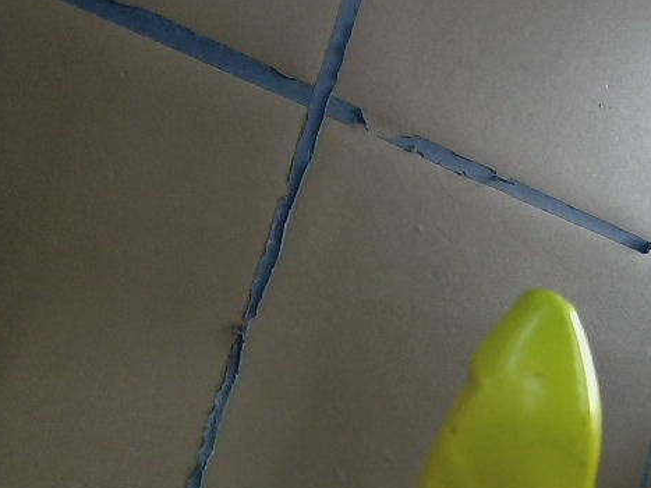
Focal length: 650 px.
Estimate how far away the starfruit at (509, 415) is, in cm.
14.0
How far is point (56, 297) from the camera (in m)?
0.24
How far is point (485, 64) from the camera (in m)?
0.36
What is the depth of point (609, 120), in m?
0.44
